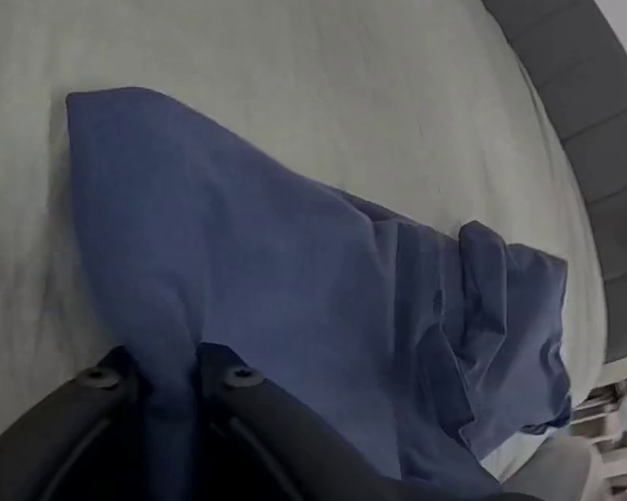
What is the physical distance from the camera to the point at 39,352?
102 millimetres

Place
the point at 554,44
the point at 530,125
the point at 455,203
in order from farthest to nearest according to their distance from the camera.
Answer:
the point at 554,44
the point at 530,125
the point at 455,203

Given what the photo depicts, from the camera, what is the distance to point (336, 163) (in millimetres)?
240

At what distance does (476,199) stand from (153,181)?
0.39m

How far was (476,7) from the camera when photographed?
3.143 ft

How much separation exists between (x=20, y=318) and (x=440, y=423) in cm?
22.6

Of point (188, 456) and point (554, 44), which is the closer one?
point (188, 456)

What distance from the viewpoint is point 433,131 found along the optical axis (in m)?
0.39

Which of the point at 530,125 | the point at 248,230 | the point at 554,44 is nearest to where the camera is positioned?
the point at 248,230

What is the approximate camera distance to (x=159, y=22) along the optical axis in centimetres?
15.7

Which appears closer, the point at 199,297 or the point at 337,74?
the point at 199,297

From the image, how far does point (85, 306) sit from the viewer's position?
0.11m

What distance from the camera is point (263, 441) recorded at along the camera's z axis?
3.03 inches

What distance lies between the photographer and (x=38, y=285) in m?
0.10

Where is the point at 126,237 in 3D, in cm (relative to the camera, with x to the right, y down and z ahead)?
(-4.9, -0.3, 11.3)

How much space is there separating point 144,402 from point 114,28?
129 mm

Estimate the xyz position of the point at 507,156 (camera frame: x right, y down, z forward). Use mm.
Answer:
(283, -118, 617)

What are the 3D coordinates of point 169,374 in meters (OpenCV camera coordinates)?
(-0.032, 0.030, 0.101)

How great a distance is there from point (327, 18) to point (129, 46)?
0.18 metres

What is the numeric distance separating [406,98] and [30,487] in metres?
0.37

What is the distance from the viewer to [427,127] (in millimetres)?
382

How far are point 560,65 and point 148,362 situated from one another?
117.6 centimetres

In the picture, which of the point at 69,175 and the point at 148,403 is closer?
the point at 148,403
